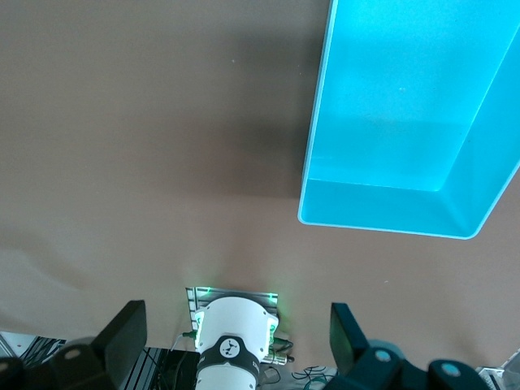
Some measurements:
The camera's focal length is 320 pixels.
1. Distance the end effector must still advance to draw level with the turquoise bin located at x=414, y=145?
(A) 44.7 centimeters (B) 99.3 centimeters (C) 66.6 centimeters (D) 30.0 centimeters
(D)
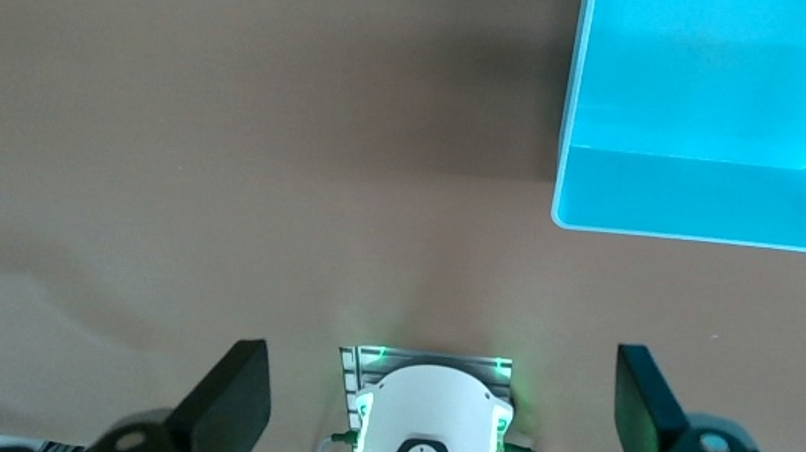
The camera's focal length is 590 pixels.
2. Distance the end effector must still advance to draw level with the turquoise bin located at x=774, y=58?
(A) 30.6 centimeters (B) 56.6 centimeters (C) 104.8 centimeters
(A)
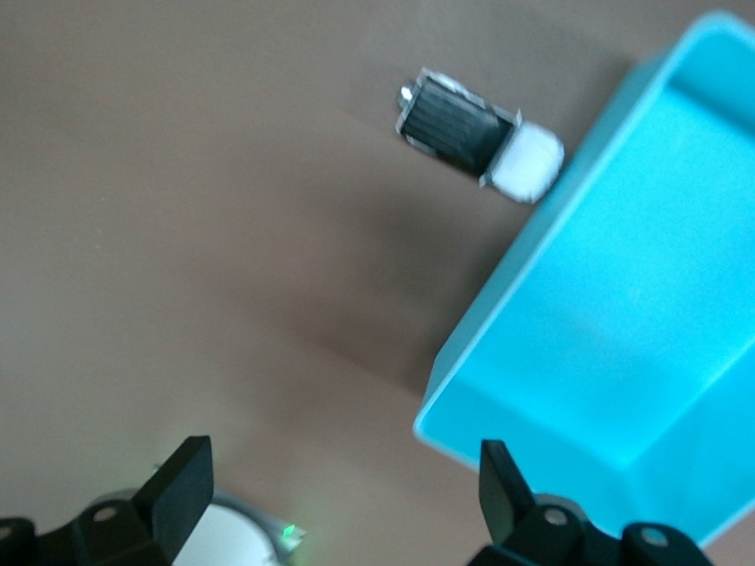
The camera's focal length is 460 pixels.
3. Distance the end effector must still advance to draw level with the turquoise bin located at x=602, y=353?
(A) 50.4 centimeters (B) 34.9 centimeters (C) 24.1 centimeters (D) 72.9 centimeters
(C)
